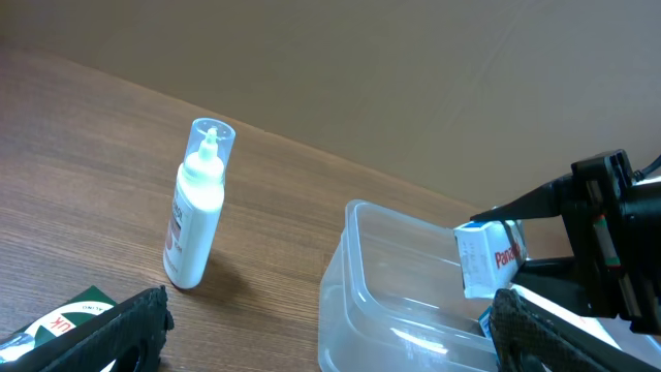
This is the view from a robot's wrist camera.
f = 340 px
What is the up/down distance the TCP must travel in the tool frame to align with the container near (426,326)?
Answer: down 104 millimetres
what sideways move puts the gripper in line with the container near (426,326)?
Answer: right 62 millimetres
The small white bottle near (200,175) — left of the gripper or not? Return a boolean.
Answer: true
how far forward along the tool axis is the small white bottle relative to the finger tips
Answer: 145 millimetres
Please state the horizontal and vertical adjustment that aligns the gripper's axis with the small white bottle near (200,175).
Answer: left 92 millimetres, down 25 millimetres
